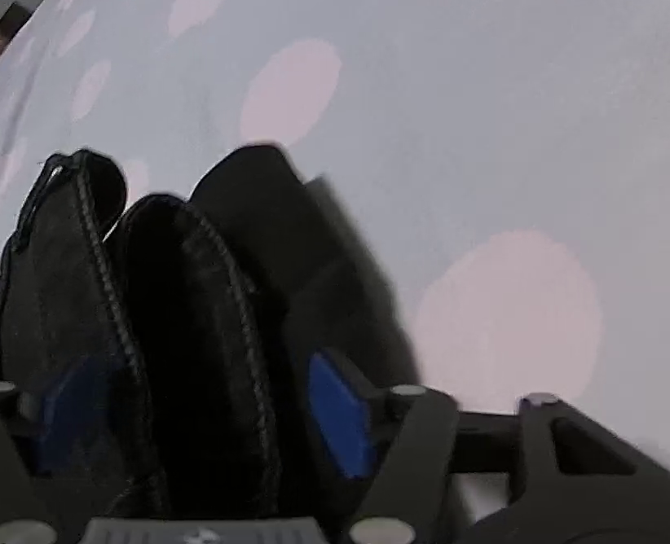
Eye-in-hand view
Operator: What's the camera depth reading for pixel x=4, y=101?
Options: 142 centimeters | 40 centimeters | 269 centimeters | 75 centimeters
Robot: 75 centimeters
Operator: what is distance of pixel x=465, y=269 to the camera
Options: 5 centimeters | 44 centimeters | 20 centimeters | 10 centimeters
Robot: 20 centimeters
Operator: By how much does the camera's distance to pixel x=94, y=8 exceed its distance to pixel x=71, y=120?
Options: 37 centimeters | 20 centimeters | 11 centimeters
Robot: 11 centimeters
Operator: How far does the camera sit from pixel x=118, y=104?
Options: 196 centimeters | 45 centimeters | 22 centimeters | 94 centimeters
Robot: 45 centimeters
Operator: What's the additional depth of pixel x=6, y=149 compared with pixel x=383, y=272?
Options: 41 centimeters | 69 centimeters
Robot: 41 centimeters
